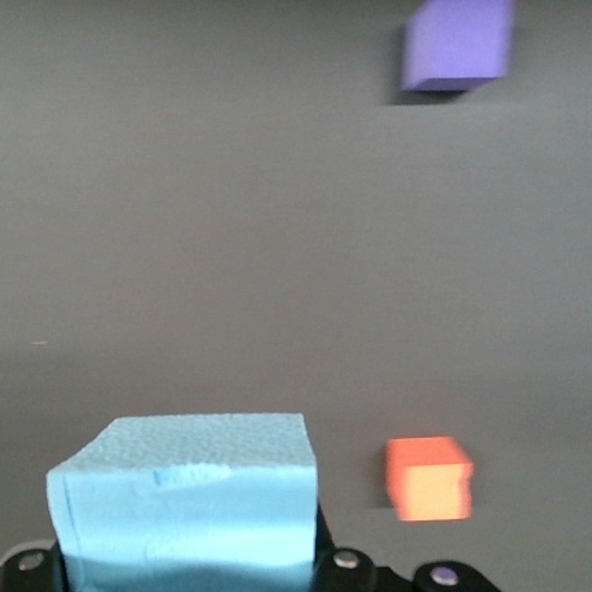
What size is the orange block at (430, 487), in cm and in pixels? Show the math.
Actual span ≈ 8.4 cm
Endpoints: (430, 438), (430, 519)
Span in pixels = 519 - 438 = 81 px
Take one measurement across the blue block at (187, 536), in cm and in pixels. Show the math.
Actual span ≈ 5.9 cm
Endpoints: (58, 538), (315, 536)
Span in pixels = √((315 - 58)² + (538 - 536)²) = 257 px
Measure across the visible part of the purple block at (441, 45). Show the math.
Actual span ≈ 8.7 cm
Endpoints: (405, 45), (508, 45)
Span in pixels = 508 - 405 = 103 px
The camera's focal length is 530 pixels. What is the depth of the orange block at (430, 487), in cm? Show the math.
Distance = focal length · actual span / span in pixels = 530 · 8.4 / 81 = 55.0 cm
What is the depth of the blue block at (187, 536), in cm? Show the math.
Distance = focal length · actual span / span in pixels = 530 · 5.9 / 257 = 12.2 cm
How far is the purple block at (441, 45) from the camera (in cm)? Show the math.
Distance = focal length · actual span / span in pixels = 530 · 8.7 / 103 = 44.8 cm
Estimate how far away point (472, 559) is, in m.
0.619
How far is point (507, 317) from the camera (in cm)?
54.5
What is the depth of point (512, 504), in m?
0.598
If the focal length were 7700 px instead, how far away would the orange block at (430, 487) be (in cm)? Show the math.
Distance = focal length · actual span / span in pixels = 7700 · 8.4 / 81 = 798.5 cm
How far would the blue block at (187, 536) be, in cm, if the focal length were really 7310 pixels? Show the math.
Distance = focal length · actual span / span in pixels = 7310 · 5.9 / 257 = 167.8 cm
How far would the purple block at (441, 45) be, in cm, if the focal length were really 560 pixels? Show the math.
Distance = focal length · actual span / span in pixels = 560 · 8.7 / 103 = 47.3 cm
